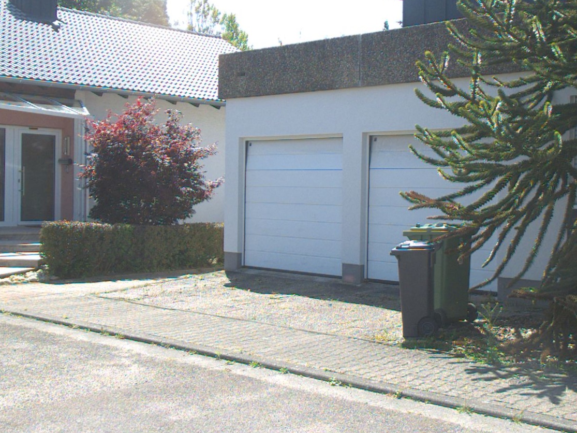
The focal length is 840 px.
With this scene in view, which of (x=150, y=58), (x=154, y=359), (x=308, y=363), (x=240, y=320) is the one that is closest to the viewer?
(x=308, y=363)

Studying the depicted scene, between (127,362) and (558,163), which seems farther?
(558,163)

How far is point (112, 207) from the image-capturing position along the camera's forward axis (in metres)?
17.3

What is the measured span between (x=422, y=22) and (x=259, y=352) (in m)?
7.52

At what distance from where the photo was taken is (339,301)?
11.0m

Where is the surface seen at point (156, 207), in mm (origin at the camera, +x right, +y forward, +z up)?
(-2729, 17265, 169)

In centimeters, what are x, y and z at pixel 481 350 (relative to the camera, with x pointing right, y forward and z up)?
(190, 821, -125)

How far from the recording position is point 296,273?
13.6m

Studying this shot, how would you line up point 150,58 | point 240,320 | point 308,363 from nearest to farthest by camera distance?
point 308,363 < point 240,320 < point 150,58

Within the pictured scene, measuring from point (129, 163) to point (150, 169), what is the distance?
0.45 meters

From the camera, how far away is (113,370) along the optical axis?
7351mm

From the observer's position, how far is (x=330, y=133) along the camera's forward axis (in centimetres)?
1297

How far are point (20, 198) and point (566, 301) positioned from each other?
13912mm

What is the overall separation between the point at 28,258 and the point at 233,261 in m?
3.61

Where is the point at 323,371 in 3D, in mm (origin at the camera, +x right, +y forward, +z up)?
(297, 7193, -1267)

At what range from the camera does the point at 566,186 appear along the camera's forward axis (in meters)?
9.69

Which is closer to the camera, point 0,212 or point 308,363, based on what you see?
point 308,363

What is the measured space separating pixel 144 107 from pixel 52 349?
926 cm

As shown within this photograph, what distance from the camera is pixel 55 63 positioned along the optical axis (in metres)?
19.2

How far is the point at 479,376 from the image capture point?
6.93m

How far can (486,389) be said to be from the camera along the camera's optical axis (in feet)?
21.3

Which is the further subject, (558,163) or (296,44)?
(296,44)

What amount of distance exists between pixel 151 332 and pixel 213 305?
186 cm
